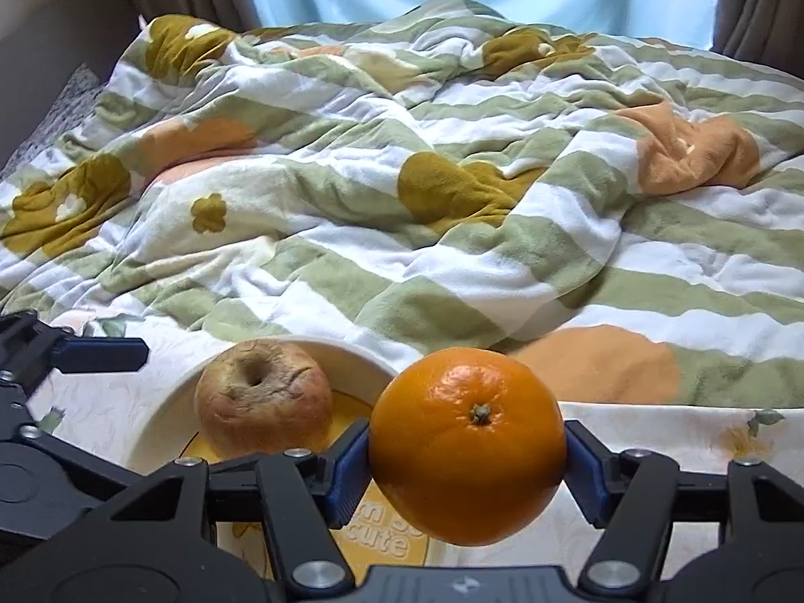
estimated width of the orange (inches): 1.9
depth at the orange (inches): 4.4
